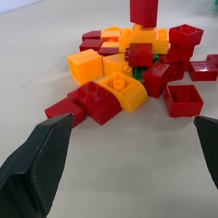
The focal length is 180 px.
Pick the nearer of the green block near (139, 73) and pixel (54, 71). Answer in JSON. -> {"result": "green block near (139, 73)"}
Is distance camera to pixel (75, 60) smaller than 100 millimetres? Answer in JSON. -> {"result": false}
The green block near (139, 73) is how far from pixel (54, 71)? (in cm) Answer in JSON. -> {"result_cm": 14.2}
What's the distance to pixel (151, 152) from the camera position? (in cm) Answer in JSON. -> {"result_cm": 15.5}
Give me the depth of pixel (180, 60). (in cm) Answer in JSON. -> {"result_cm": 21.3}
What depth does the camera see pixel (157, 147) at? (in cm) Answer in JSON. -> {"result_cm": 15.9}
